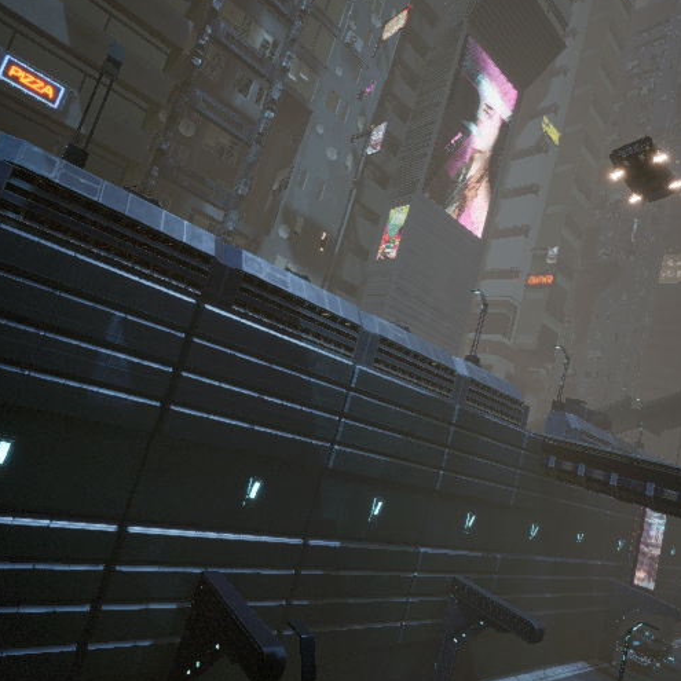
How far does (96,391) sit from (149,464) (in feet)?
8.01

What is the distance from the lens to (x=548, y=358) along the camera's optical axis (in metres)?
58.9

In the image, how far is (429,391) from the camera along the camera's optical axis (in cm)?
1850

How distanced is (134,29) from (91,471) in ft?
63.5

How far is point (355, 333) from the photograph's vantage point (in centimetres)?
1577

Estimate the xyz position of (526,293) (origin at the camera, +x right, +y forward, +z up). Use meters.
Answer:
(23.75, 59.42, 6.10)

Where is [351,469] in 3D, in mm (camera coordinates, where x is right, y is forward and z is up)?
(315, 15418, -4470)

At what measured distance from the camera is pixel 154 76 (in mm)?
19165

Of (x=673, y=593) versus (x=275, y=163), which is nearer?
(x=275, y=163)

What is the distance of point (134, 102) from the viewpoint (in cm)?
1892

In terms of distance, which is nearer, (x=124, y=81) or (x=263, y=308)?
(x=263, y=308)

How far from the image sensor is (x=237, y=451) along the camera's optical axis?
12.8 meters

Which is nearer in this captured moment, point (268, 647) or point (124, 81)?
point (268, 647)

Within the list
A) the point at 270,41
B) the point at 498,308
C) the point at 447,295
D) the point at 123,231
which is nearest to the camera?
the point at 123,231

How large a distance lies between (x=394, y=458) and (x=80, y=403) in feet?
36.8

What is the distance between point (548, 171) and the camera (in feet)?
202

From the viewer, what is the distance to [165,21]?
1930cm

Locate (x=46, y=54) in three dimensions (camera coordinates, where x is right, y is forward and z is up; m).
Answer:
(-12.02, 16.71, 11.67)

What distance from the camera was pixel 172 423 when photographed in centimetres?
1123

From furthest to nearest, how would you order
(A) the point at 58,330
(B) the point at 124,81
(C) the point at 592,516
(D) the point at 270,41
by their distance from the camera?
(C) the point at 592,516
(D) the point at 270,41
(B) the point at 124,81
(A) the point at 58,330

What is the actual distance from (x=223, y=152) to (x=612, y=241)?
63129mm

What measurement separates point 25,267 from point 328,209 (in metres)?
22.8

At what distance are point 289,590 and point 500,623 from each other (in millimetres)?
9046
